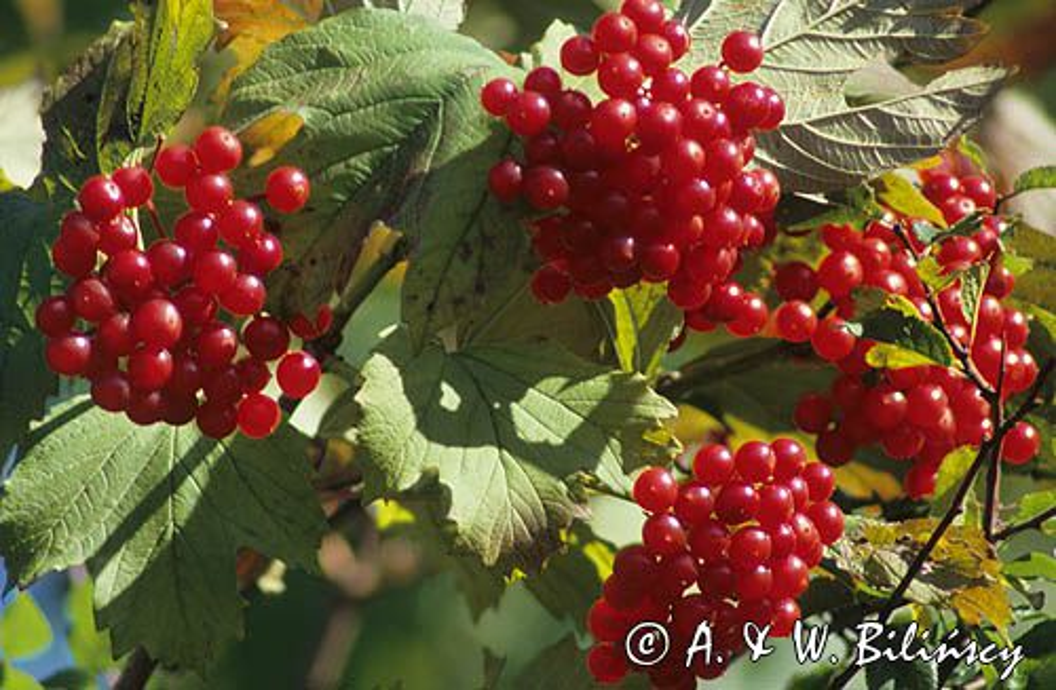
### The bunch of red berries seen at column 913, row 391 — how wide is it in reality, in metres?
0.055

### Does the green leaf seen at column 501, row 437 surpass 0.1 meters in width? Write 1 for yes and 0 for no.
0

